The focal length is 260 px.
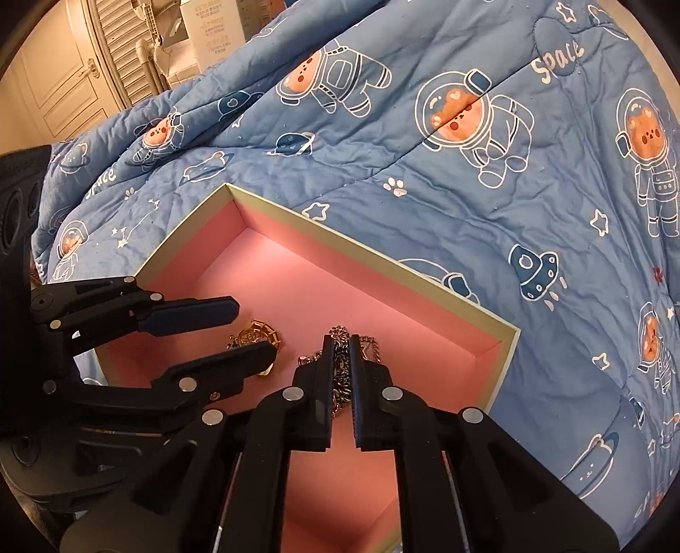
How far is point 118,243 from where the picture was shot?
20.4 cm

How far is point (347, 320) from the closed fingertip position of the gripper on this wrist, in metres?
0.030

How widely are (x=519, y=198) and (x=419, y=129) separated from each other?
0.335ft

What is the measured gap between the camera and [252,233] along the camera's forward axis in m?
0.199

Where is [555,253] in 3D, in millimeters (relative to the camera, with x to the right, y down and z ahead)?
(178, -17, 160)

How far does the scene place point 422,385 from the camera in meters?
0.135

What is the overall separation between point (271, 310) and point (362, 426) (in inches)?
4.37

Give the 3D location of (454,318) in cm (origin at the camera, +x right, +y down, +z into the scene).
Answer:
(5.9, 2.3, 12.4)

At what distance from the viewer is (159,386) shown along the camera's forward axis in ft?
0.236

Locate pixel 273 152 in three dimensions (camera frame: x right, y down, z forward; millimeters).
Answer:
(-71, -131, 253)

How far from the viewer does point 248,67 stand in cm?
20.2

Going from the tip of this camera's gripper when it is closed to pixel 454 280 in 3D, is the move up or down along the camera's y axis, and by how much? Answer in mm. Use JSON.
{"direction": "up", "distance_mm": 32}

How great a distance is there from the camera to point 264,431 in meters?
0.061

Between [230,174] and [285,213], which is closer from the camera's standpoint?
[285,213]

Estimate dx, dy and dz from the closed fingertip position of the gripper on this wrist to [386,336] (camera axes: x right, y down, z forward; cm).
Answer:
(2.7, 0.0, 2.2)

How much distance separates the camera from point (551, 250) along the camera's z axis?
0.162 meters

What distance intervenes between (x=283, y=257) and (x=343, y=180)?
9.1 centimetres

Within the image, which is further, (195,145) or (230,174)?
(195,145)

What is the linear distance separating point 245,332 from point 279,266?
0.054 meters

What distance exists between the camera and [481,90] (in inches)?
5.67

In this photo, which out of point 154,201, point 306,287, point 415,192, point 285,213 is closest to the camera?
point 285,213

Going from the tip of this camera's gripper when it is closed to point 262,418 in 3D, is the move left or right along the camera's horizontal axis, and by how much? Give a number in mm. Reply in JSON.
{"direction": "left", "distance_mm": 24}

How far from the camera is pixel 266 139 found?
25.2 cm

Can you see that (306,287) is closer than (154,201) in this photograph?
Yes

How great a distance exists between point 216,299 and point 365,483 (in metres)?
0.132

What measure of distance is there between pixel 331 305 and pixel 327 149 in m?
0.161

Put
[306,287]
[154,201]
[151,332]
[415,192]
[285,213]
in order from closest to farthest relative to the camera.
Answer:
1. [151,332]
2. [285,213]
3. [306,287]
4. [415,192]
5. [154,201]
